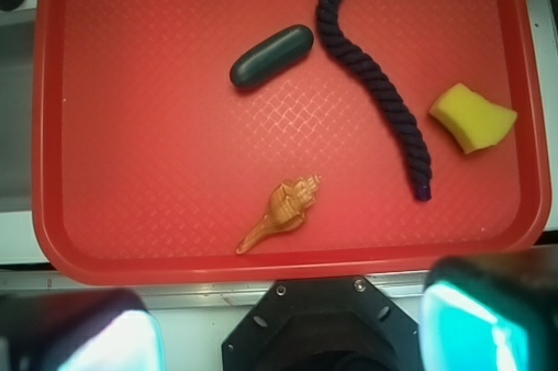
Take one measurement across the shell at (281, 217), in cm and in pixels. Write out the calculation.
Real span ≈ 2.7 cm
Edge pixels: (267, 208), (297, 228)
Span in pixels = √((297 - 267)² + (228 - 208)²) = 36 px
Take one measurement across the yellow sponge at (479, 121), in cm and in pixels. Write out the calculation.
Real span ≈ 5.6 cm
Edge pixels: (448, 90), (500, 142)
Span in pixels = √((500 - 448)² + (142 - 90)²) = 74 px
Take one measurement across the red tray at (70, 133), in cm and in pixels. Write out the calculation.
Real span ≈ 40.9 cm
Edge pixels: (34, 104), (537, 86)
Span in pixels = √((537 - 34)² + (104 - 86)²) = 503 px
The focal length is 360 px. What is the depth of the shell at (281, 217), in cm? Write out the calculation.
Depth = focal length · real span / span in pixels = 360 · 2.7 / 36 = 27.0 cm
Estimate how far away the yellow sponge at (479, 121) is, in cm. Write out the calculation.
Depth = focal length · real span / span in pixels = 360 · 5.6 / 74 = 27.2 cm
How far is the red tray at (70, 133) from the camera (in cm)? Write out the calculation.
Depth = focal length · real span / span in pixels = 360 · 40.9 / 503 = 29.3 cm
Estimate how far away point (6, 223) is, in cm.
28.9
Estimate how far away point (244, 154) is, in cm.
29.1
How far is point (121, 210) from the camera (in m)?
0.287
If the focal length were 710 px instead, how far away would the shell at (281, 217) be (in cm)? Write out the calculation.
Depth = focal length · real span / span in pixels = 710 · 2.7 / 36 = 53.3 cm
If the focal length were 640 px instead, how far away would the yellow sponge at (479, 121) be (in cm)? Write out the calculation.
Depth = focal length · real span / span in pixels = 640 · 5.6 / 74 = 48.4 cm
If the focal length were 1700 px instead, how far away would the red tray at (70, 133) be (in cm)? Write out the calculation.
Depth = focal length · real span / span in pixels = 1700 · 40.9 / 503 = 138.2 cm
